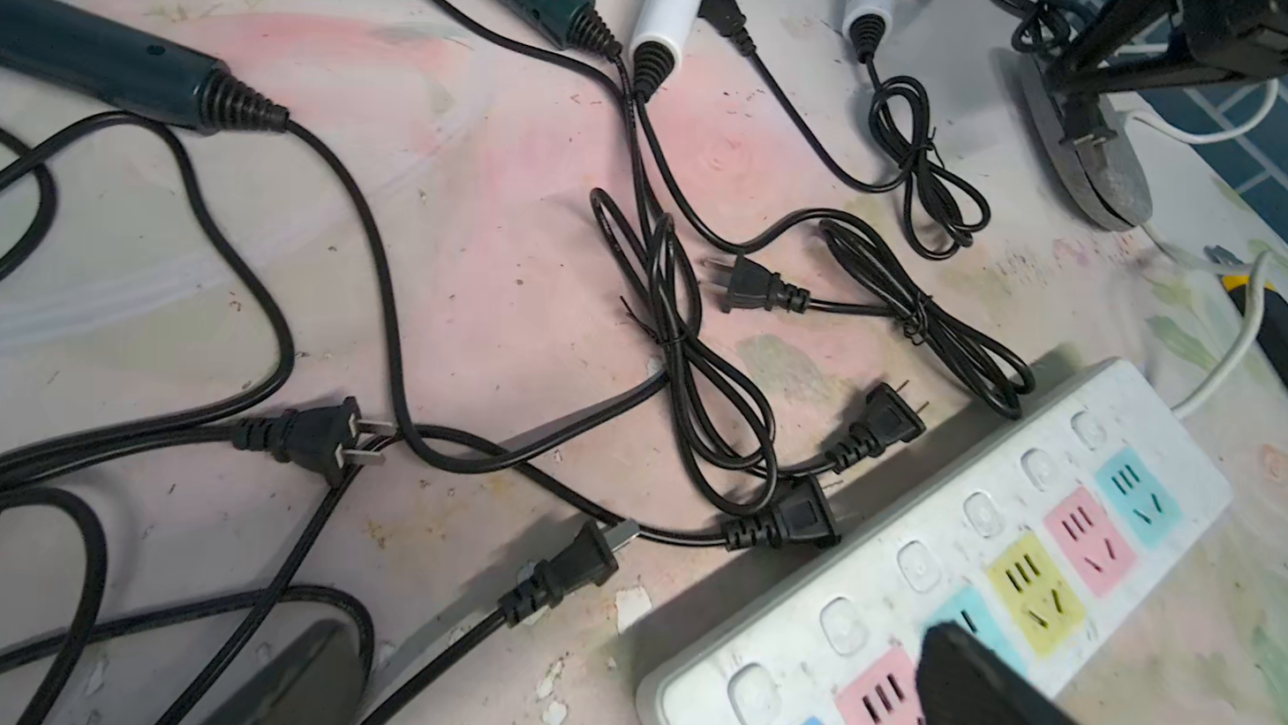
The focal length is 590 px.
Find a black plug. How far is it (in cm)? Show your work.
Location: (891, 424)
Edge pixels: (853, 465), (904, 401)
Size in the image = √((904 − 853)² + (465 − 401)²) = 82 px
Real size ≈ 3.8 cm
Depth = focal length × real size ÷ size in the image = 590 × 3.8 ÷ 82 = 27.3 cm
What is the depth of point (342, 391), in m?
0.229
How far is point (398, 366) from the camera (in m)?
0.234
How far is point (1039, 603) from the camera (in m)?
0.232
